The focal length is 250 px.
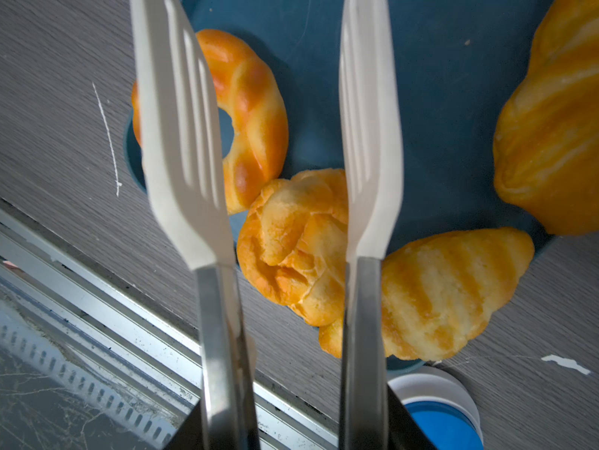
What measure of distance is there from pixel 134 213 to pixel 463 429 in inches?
11.37

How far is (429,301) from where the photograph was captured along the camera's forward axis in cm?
13.8

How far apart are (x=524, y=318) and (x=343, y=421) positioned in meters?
0.20

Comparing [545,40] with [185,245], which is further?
[545,40]

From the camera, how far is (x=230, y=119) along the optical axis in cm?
17.6

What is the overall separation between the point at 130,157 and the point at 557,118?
256 millimetres

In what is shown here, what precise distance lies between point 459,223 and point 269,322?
0.16m

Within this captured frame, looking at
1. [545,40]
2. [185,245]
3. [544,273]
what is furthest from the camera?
[544,273]

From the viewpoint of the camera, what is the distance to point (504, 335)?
0.613 feet

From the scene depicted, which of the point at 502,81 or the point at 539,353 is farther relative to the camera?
the point at 539,353

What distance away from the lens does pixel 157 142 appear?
2.30 inches

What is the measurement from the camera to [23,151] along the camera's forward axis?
209 millimetres

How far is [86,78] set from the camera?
19.0cm

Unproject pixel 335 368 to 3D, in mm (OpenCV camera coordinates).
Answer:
(31, 114, 211)

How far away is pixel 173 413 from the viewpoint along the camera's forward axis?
24.0cm

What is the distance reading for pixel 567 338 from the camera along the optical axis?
18.1cm

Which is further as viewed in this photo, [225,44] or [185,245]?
[225,44]

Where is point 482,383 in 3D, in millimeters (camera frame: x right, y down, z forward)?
(144, 116, 197)

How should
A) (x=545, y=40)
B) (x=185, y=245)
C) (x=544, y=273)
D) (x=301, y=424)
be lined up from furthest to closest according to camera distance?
1. (x=301, y=424)
2. (x=544, y=273)
3. (x=545, y=40)
4. (x=185, y=245)

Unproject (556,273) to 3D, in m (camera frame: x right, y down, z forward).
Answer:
(0.178, 0.031, 0.173)

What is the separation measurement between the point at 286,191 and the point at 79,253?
0.21m

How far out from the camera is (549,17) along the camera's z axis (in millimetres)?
131

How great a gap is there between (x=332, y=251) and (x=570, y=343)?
0.652 feet
